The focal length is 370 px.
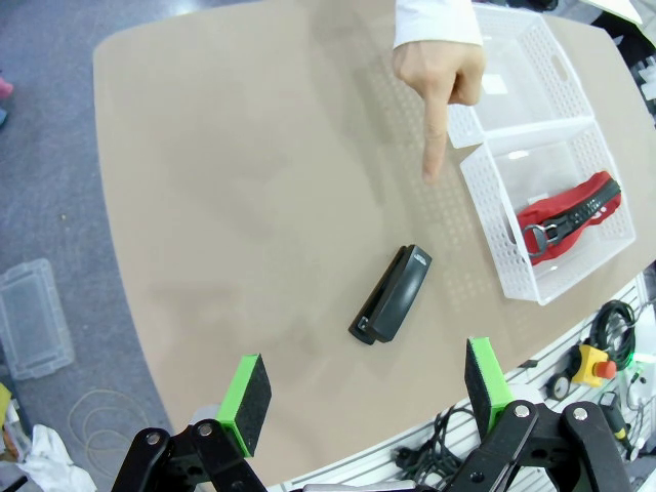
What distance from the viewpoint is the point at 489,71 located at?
51.9 centimetres

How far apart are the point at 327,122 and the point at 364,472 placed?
51.6cm

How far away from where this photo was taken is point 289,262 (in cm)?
40.1

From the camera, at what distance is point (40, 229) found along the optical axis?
107.1 centimetres

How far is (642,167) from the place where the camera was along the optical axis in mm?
624

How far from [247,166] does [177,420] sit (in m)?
0.290

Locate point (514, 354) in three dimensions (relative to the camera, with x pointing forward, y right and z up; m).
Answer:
(0.458, 0.257, -0.142)

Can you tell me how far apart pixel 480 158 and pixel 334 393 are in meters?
0.328

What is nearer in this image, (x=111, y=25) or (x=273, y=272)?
(x=273, y=272)

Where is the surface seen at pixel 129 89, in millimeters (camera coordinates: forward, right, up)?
(379, -243, 197)

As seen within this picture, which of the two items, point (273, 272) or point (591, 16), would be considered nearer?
point (273, 272)

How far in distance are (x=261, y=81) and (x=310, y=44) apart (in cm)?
9.2

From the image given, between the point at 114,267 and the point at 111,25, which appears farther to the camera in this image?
the point at 111,25

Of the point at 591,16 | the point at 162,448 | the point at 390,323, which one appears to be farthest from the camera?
the point at 591,16

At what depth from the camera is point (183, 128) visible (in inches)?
15.37

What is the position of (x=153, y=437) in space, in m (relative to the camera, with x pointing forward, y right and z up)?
(0.093, -0.053, -0.056)

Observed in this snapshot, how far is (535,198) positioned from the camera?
0.504 meters

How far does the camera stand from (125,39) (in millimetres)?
383

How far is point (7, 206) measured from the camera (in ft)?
3.422

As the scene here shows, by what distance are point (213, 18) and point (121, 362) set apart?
3.617 ft

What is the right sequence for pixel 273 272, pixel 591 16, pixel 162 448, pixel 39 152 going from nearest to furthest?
pixel 162 448 < pixel 273 272 < pixel 39 152 < pixel 591 16

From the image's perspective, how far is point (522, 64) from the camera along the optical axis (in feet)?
1.795

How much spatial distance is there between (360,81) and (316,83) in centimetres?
6.1
